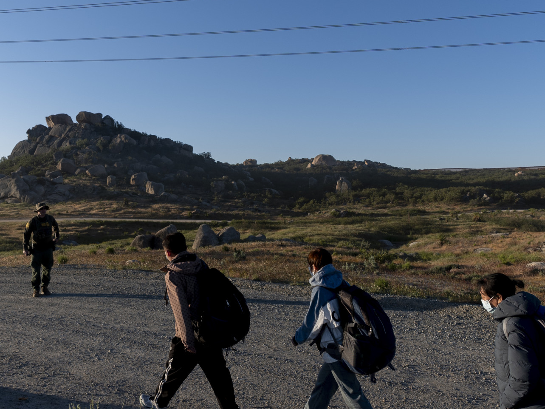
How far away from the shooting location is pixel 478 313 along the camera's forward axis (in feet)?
34.2

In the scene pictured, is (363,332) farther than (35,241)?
No

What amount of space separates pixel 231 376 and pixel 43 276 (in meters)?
9.08

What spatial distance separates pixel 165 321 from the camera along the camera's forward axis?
10.7 meters

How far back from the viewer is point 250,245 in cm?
2796

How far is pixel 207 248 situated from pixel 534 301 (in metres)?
25.6

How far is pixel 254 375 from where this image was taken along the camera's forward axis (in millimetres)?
7357

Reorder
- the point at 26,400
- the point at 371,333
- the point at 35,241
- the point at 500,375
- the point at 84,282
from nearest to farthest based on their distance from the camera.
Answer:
the point at 500,375
the point at 371,333
the point at 26,400
the point at 35,241
the point at 84,282

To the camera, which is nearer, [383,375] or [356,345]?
[356,345]

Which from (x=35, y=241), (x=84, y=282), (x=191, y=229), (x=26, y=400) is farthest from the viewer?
(x=191, y=229)

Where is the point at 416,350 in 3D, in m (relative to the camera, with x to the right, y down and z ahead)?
(2.49, 2.52, 8.29)

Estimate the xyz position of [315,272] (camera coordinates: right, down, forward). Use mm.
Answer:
(425, 666, 4741)

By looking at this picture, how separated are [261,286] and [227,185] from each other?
6460 cm

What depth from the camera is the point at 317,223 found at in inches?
2019

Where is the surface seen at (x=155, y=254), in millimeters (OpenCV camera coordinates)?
(-5304, 2361, 23110)

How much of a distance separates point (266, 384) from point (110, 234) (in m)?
37.8

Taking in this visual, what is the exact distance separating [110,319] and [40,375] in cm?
332

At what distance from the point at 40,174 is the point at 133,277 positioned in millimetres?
64329

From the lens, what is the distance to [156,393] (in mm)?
5708

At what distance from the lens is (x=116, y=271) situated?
17.4m

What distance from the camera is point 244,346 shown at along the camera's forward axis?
8.74 m

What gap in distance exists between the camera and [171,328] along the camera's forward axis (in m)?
10.1

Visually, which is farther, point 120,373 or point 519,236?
point 519,236
